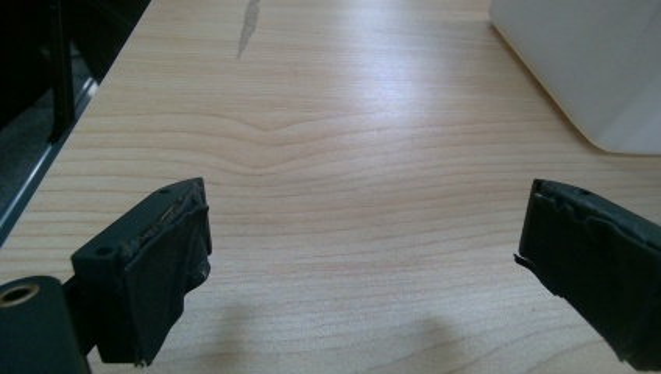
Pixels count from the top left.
<question>Measure the straight-line distance from point x=554, y=250 to point x=417, y=315. In meters, please.</question>
<answer>about 0.051 meters</answer>
<question>What distance separates point x=521, y=78 from point x=139, y=342, in meters?</question>
<answer>about 0.245 meters</answer>
<question>So how far away from us is point x=417, y=315 in this picture, in meters?</question>
<answer>about 0.116 meters</answer>
<question>So how much further back is point x=180, y=120 than point x=554, y=250, then, in meters?</question>
<answer>about 0.087 meters</answer>
